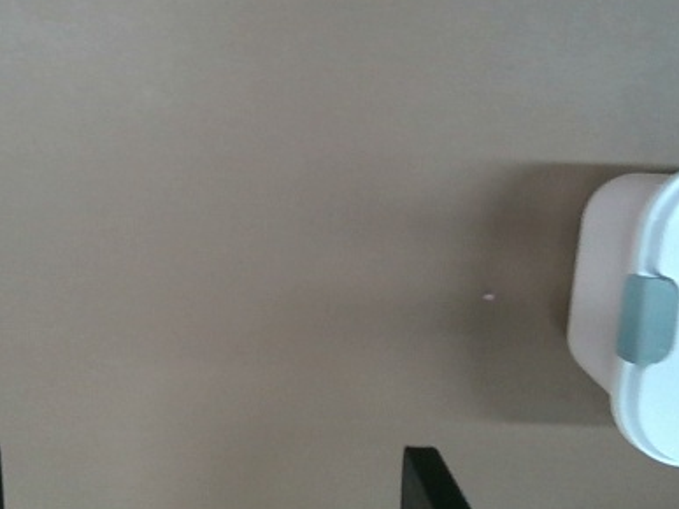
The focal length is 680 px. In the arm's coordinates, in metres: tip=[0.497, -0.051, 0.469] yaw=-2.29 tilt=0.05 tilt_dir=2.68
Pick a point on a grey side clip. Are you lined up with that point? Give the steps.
Grey side clip: at (648, 320)
Spot straight below the gripper: (226, 224)
Gap right in the image ≈ 0.303 m
Gap up in the image ≈ -0.053 m
Image right, in the arm's axes = (cos(yaw), sin(yaw)) = (cos(-2.29), sin(-2.29)) = (-0.659, -0.752)
Image up, in the arm's axes = (-sin(yaw), cos(yaw)) = (0.752, -0.659)
Move = gap right * image right + gap up * image up = 0.303 * (-0.659, -0.752) + (-0.053) * (0.752, -0.659) = (-0.240, -0.193) m
Goal = tip + move = (0.497, -0.051) + (-0.240, -0.193) = (0.257, -0.244) m
Distance to move = sqrt((-0.240)^2 + (-0.193)^2) = 0.308 m
Lined up (within 0.02 m)? 0.308 >= 0.02, so no
